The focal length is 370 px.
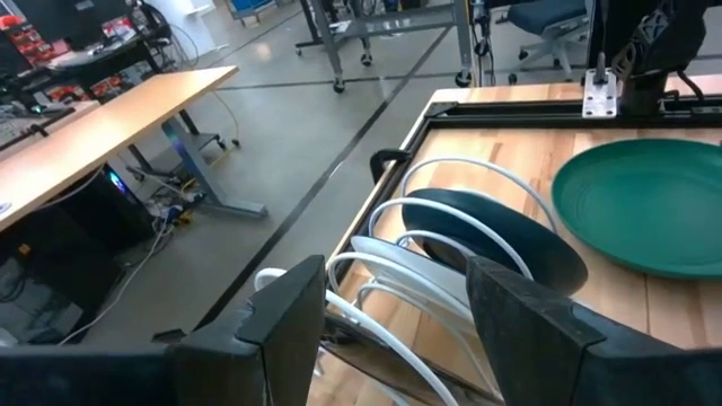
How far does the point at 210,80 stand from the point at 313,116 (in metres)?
1.326

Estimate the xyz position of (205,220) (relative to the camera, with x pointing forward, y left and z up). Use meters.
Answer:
(2.336, 1.014, -0.089)

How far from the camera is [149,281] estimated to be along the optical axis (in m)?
2.021

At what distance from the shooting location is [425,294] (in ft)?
0.877

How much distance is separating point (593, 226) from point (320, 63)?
399.9cm

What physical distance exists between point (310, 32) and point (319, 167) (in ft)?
8.987

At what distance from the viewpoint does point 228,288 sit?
5.954 ft

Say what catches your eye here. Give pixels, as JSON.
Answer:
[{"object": "rack", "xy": [389, 283]}]

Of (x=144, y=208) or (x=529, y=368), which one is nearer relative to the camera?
(x=529, y=368)

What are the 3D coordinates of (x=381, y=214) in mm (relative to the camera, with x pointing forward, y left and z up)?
(611, -29, -14)

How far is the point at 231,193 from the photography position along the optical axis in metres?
2.504

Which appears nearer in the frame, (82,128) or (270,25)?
(82,128)

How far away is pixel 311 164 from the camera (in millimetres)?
2501

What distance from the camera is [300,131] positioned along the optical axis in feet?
9.611

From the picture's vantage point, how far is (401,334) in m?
0.438

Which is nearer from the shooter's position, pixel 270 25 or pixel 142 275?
pixel 142 275

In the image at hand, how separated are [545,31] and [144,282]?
113.12 inches

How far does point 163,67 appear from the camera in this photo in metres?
2.629
